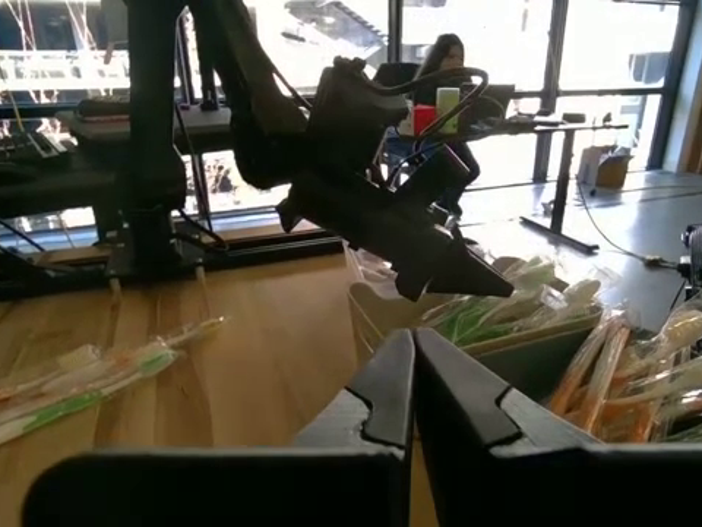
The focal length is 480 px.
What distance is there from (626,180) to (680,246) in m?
1.81

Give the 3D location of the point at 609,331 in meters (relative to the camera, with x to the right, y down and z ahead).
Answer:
(0.188, 0.049, 0.335)

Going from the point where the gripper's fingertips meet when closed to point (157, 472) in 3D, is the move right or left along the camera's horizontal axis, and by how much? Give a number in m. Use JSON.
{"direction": "left", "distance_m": 0.030}

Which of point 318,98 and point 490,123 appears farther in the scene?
point 490,123

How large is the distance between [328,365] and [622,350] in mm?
256

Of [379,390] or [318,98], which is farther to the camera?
[318,98]

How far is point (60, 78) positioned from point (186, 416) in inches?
139.32

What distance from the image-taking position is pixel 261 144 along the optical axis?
0.41 meters

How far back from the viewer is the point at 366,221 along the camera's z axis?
0.40m

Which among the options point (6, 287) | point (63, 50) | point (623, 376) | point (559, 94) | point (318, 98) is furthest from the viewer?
point (559, 94)

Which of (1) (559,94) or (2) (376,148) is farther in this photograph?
(1) (559,94)

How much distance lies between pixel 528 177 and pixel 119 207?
4.03 m

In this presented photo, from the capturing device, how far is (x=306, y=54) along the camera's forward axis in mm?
3403

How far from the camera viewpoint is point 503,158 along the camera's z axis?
400.8 cm

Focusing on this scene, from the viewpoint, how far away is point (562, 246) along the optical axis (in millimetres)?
3023

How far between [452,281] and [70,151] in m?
1.00

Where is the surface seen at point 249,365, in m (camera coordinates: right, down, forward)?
(-0.098, 0.099, 0.466)

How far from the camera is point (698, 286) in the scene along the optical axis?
64.82 inches

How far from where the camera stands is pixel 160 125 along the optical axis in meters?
0.56

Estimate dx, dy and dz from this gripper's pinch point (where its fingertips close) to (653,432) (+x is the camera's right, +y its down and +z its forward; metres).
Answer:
(0.173, 0.087, 0.177)

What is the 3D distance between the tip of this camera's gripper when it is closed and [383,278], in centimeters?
38.1

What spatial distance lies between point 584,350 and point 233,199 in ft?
11.43

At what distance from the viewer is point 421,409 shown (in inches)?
3.55

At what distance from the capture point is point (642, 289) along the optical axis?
237.4cm

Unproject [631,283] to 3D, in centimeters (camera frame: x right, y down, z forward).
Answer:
(149.6, 10.5, 245.3)

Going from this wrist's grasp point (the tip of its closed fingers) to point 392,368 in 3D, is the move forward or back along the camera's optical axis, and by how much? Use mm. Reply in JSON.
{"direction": "back", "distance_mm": 27}

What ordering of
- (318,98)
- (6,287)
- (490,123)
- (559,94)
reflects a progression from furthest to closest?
(559,94), (490,123), (6,287), (318,98)
